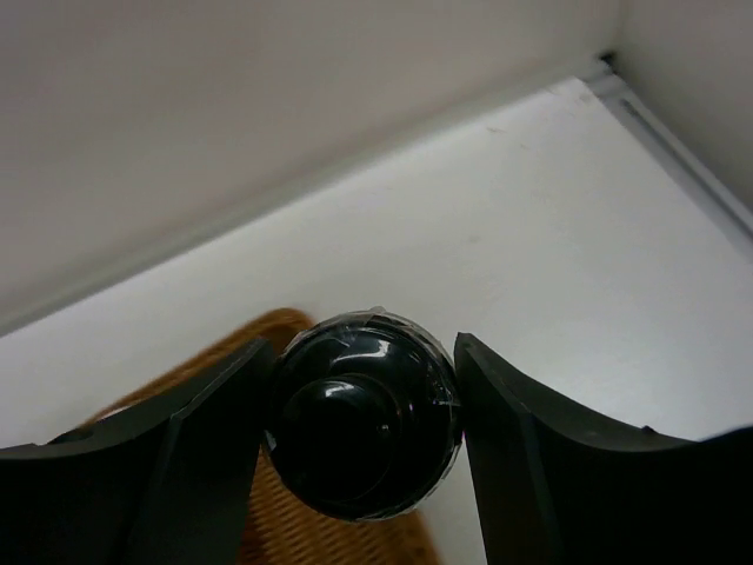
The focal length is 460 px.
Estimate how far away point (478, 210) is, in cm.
45.9
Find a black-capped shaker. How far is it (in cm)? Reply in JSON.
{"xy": [365, 430], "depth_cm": 10.3}
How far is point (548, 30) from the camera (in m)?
0.482
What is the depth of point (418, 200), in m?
0.483
